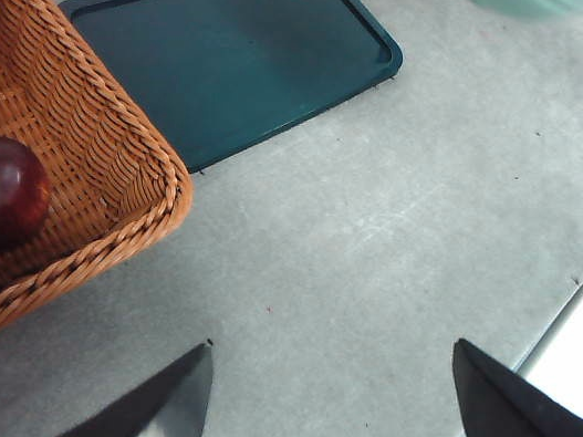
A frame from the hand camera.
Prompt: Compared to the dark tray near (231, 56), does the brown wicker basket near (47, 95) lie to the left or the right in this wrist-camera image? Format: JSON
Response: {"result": "left"}

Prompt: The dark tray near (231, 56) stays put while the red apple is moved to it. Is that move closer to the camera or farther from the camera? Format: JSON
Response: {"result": "farther"}

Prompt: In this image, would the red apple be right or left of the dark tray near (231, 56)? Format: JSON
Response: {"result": "left"}

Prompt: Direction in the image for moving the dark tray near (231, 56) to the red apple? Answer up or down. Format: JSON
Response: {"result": "down"}

